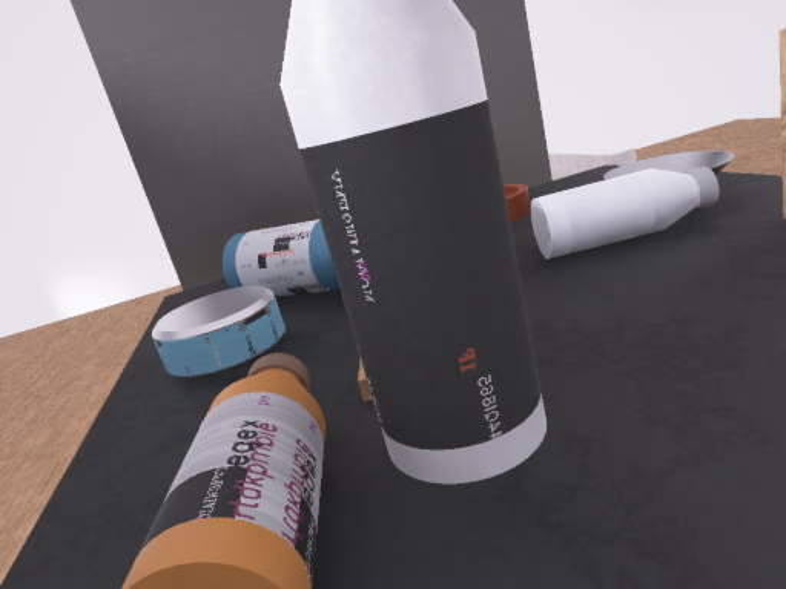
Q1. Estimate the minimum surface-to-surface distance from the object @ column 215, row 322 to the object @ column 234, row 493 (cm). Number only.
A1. 9.2

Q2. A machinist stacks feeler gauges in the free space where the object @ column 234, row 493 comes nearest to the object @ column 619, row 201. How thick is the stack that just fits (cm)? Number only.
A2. 20.9

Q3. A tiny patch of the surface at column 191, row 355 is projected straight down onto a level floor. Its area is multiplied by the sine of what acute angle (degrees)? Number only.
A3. 0

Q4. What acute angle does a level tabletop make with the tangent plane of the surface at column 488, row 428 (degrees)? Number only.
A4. 90

